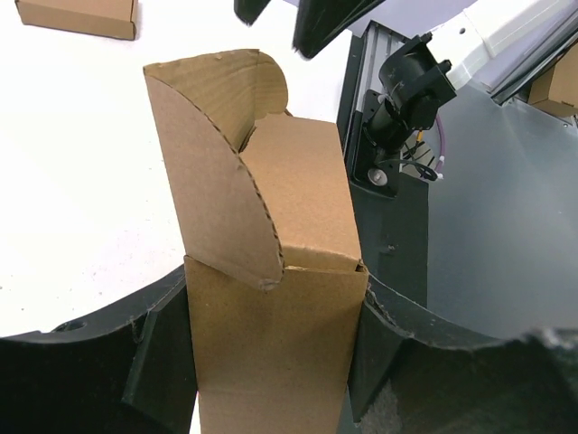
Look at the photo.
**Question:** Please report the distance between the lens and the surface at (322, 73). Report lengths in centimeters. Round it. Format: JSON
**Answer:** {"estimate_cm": 58}

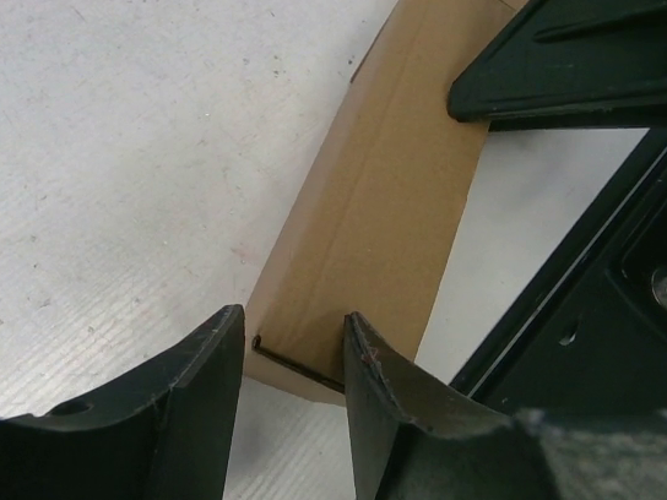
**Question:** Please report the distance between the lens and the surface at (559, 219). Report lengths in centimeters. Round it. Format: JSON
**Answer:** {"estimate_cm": 31}

